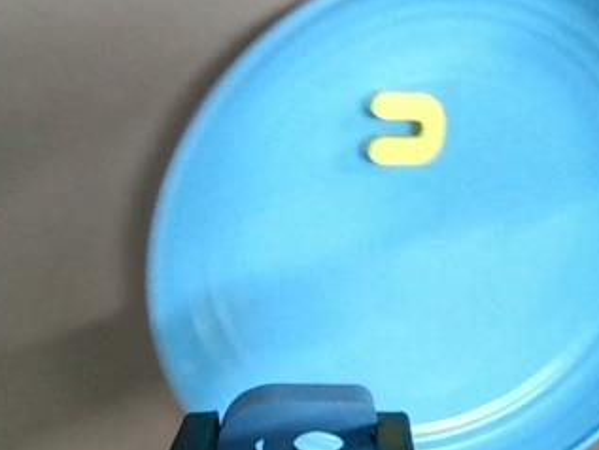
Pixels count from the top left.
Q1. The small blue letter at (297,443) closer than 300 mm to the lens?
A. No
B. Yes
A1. B

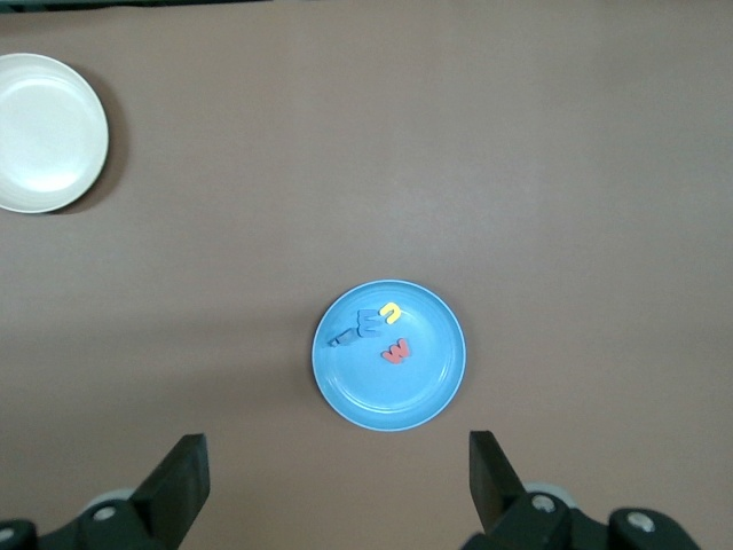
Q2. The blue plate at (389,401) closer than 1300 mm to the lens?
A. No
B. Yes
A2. B

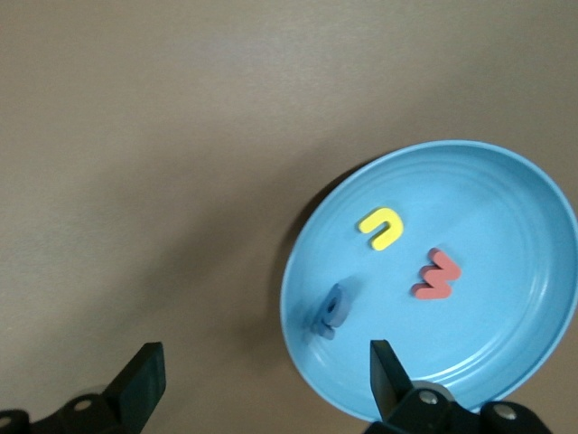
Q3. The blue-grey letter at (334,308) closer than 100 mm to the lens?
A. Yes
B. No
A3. B

